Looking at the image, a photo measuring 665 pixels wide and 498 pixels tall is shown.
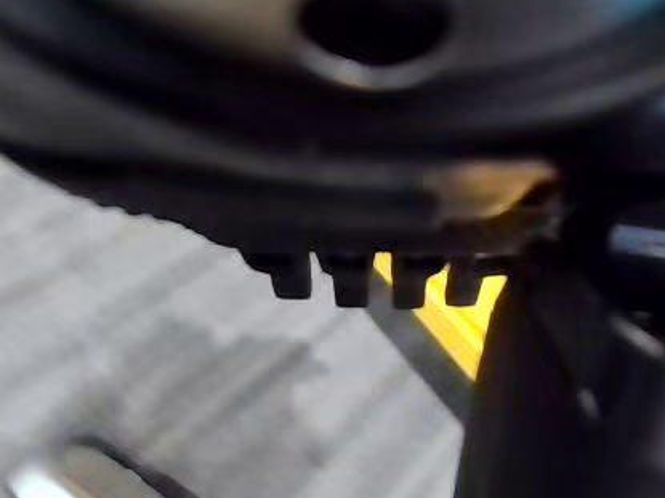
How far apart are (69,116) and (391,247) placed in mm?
42

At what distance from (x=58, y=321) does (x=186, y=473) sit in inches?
8.72

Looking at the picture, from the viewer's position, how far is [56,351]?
558 mm

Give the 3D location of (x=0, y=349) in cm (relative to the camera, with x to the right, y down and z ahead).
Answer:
(-35.0, 11.0, 54.8)

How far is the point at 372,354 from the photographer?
0.651 m

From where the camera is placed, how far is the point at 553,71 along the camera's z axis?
0.046m

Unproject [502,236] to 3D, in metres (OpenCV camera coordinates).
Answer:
(0.024, -0.002, 0.066)

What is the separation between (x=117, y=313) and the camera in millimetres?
588

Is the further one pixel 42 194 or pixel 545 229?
pixel 42 194

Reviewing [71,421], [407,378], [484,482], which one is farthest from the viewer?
[407,378]

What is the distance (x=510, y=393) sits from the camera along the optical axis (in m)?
0.057

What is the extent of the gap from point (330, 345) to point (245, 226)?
1.906 ft

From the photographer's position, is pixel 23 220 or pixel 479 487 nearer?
pixel 479 487

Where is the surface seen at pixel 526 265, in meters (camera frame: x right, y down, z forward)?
(0.025, 0.002, 0.060)

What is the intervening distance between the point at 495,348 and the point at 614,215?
0.073 feet

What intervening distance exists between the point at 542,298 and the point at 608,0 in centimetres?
3.0

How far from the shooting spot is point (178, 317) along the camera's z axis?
60.3cm

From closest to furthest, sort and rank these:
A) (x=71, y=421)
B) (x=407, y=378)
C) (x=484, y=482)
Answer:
1. (x=484, y=482)
2. (x=71, y=421)
3. (x=407, y=378)

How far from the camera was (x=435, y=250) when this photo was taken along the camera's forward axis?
0.074m

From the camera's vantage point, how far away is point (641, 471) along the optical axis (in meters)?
0.042

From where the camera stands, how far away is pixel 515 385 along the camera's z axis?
0.056 m

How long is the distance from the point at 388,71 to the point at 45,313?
619 mm
